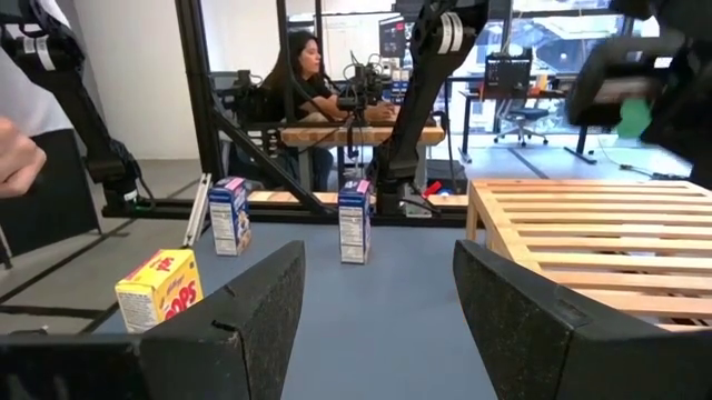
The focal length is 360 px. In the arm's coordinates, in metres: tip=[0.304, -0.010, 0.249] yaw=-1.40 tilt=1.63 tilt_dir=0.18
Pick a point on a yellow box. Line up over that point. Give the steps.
Yellow box: at (159, 289)
Going straight down, the gripper lands: below the image
Offset right in the image: about -0.192 m
Offset up in the image: about 0.194 m
Image right, in the arm's axes = (cos(yaw), sin(yaw)) = (cos(-1.40), sin(-1.40)) = (0.170, -0.985)
Image up, in the arm's axes = (-sin(yaw), cos(yaw)) = (0.985, 0.170)
Move = offset right * image right + offset up * image up = -0.192 * (0.170, -0.985) + 0.194 * (0.985, 0.170) = (0.158, 0.222) m
New position = tip + move = (0.304, -0.010) + (0.158, 0.222) = (0.462, 0.212) m
Distance to move = sqrt(0.158^2 + 0.222^2) = 0.272 m
Lined up before moving (within 0.02 m)? 0.272 >= 0.02, so no
